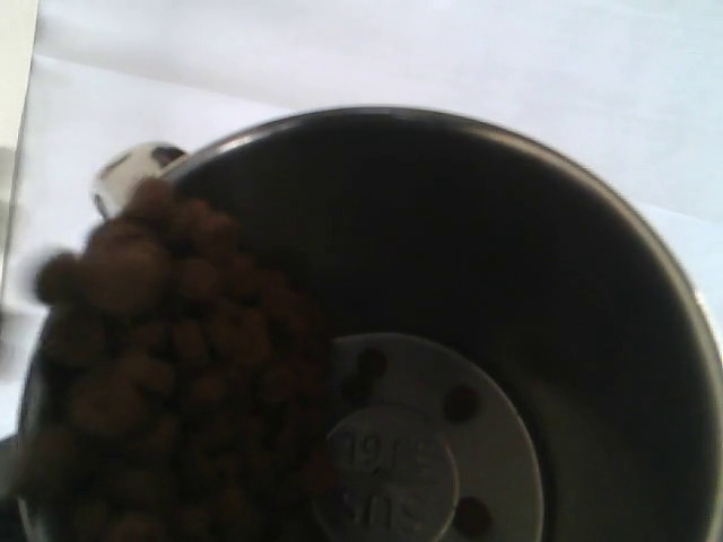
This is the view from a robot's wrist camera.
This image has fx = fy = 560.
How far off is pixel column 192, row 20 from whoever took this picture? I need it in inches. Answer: Approx. 20.8 inches.
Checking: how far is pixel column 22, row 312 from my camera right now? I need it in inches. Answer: Approx. 20.7 inches.
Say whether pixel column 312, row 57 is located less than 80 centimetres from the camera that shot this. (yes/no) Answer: Yes.
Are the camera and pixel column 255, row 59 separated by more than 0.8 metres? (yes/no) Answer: No.
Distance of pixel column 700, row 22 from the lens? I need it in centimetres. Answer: Approx. 53.8 centimetres.
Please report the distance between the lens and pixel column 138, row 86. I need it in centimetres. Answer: Approx. 52.7 centimetres.
